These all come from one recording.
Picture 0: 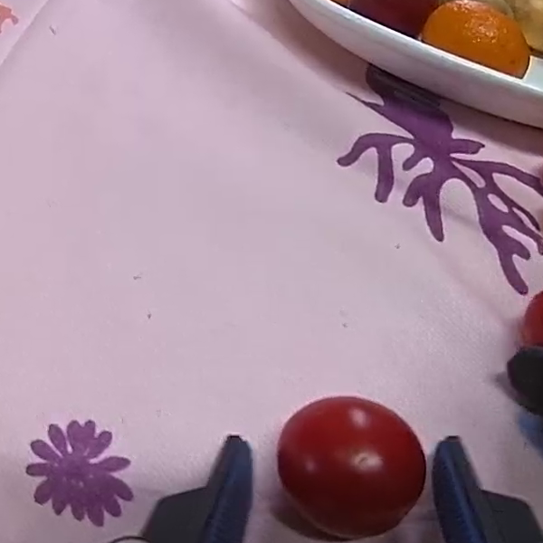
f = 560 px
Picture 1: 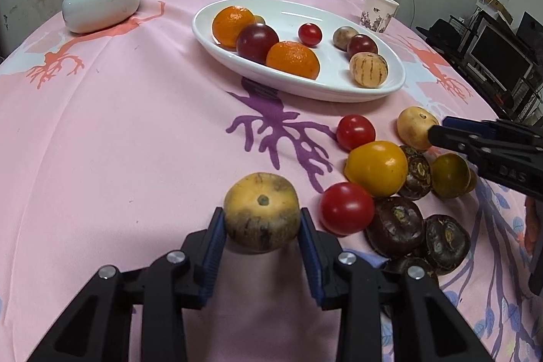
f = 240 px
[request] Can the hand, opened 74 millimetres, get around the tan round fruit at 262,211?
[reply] yes
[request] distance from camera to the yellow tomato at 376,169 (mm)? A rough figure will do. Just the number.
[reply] 130
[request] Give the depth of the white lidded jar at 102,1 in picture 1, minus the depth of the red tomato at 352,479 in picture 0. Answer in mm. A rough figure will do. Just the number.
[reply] 117
